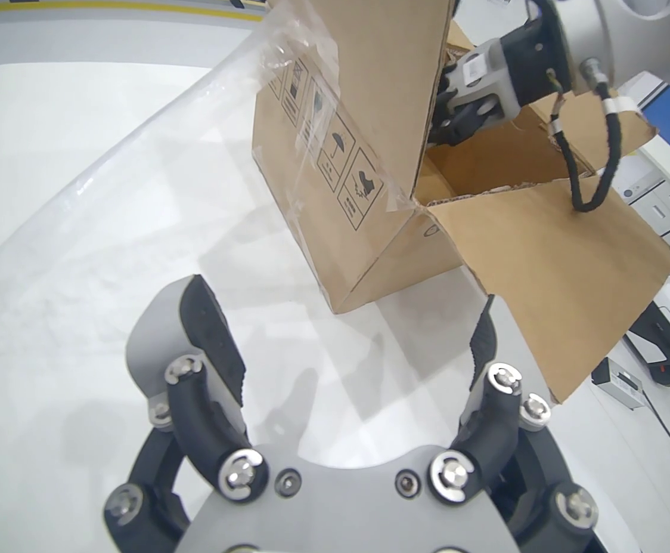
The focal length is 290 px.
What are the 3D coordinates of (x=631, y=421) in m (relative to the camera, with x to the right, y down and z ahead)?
(1.312, 0.644, 1.089)

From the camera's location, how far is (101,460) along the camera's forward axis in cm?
18.4

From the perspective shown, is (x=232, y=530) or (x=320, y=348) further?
(x=320, y=348)

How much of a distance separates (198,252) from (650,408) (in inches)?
78.56

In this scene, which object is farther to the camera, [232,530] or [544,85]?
[544,85]

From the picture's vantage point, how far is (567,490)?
0.058 m

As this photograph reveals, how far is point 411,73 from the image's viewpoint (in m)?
0.116

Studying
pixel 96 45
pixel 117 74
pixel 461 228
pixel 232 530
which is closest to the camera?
pixel 232 530

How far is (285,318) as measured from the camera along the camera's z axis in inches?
10.70

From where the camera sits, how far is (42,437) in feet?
0.592

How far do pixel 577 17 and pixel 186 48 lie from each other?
1919mm

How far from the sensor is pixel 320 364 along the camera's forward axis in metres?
0.260

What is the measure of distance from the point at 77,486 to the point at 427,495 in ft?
0.789

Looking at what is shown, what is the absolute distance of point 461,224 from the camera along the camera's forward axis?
159 mm

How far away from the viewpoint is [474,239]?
156 mm

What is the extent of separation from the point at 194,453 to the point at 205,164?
13.26 inches

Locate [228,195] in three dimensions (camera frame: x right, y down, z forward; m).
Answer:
(-0.119, -0.090, 0.321)

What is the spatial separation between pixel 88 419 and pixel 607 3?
436 millimetres

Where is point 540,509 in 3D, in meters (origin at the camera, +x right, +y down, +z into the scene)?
(0.047, 0.054, 0.058)

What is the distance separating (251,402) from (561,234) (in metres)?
0.265

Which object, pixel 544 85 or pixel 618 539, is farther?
pixel 618 539

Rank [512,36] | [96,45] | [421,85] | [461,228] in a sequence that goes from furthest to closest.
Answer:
1. [96,45]
2. [512,36]
3. [461,228]
4. [421,85]

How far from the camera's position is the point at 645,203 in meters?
2.100
